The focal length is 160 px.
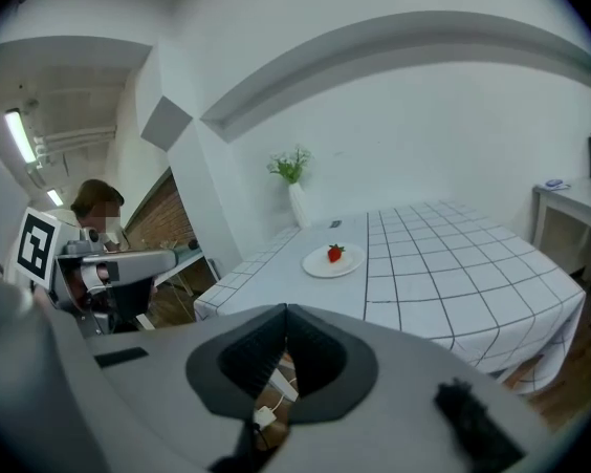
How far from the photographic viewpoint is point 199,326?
6.9 centimetres

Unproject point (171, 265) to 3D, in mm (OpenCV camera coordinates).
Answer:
(-141, 36, 151)

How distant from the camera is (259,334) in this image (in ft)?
0.258

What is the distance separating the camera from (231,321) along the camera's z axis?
0.270ft

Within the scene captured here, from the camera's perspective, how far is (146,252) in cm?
12.8

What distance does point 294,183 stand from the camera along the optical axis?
0.737 m

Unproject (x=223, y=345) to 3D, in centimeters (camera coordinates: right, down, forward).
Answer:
(-3.0, 4.8, 5.8)

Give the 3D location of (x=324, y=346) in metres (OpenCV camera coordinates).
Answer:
(0.015, 0.056, 0.073)

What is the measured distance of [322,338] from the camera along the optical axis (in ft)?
0.243

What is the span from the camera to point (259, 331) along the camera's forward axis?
7.9cm

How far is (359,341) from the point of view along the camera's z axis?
2.40 inches

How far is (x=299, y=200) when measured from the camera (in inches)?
29.86
